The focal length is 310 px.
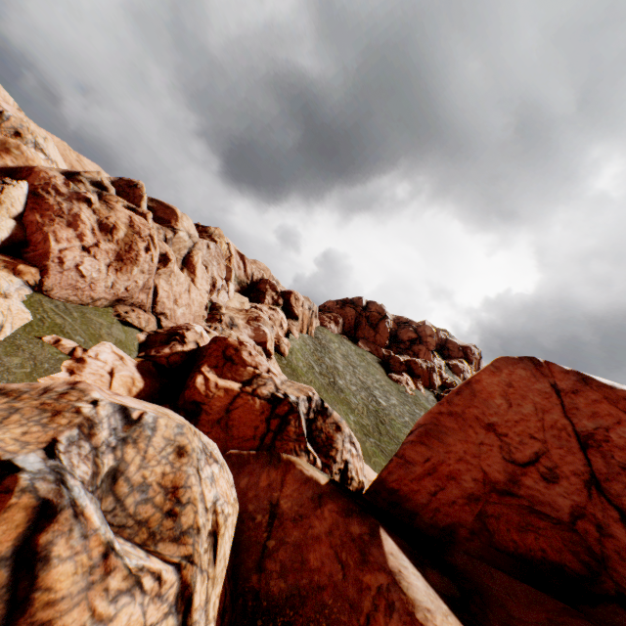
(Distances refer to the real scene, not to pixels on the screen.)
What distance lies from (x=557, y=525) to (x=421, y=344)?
63.0 meters

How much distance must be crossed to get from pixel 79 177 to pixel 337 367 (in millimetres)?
36912

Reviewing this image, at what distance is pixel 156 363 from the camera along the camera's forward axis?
1619cm

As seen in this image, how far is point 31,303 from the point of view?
1349 cm

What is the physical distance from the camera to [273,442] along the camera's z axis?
14727mm

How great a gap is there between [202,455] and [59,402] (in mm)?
3684

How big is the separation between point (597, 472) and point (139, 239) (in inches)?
1034

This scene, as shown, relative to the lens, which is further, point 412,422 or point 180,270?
point 412,422

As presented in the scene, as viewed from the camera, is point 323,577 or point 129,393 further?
point 129,393

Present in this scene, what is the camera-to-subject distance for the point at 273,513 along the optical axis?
433 inches

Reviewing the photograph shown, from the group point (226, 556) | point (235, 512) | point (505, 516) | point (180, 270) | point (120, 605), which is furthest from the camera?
point (180, 270)

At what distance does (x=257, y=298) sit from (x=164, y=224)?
22343mm

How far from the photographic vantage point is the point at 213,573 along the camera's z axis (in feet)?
26.3

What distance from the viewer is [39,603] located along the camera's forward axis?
4535 millimetres

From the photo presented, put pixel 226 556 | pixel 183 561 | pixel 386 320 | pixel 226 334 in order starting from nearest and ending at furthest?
pixel 183 561
pixel 226 556
pixel 226 334
pixel 386 320

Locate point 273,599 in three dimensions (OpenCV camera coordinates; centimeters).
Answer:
(-117, 848, 927)

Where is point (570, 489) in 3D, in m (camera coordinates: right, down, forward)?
(11.62, 7.96, 14.12)

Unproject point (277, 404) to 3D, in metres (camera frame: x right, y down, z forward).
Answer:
(-1.81, 4.62, 15.83)

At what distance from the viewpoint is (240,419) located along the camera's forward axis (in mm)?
14836

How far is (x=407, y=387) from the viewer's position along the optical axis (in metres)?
57.5

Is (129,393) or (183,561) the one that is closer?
(183,561)

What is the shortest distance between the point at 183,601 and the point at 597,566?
1588 cm

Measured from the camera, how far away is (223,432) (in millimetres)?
14391
